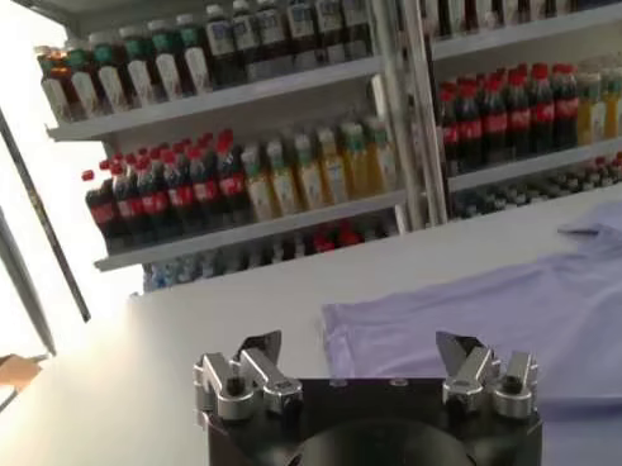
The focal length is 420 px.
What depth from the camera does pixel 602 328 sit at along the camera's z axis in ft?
1.145

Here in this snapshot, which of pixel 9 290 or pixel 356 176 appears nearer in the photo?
pixel 356 176

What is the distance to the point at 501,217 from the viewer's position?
2.090ft

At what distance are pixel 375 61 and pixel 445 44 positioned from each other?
192 millimetres

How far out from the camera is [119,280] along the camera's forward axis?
4.697 ft

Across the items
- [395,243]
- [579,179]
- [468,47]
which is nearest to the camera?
[395,243]

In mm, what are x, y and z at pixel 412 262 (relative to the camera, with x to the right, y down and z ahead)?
(138, 40, 558)

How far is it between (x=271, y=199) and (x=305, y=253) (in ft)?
0.728

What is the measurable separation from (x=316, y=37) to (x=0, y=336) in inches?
76.65

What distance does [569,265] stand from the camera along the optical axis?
0.456 m

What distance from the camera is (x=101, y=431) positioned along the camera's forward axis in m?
0.380

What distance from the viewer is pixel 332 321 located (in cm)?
45.8

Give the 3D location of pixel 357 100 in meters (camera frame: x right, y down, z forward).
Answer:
(0.165, -0.460, 1.443)

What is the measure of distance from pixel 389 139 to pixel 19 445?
100.5cm

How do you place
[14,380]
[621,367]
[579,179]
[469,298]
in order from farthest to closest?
[14,380] → [579,179] → [469,298] → [621,367]

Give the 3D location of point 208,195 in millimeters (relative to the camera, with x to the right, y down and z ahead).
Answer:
(-277, -102, 1154)

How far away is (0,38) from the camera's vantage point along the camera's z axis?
1.197 meters

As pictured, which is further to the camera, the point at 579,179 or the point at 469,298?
the point at 579,179

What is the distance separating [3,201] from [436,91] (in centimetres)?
175.3

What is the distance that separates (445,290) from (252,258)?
3.123ft

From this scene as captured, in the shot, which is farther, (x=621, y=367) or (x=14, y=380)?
(x=14, y=380)

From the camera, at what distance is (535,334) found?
14.34 inches

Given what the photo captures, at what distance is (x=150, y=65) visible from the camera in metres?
1.090
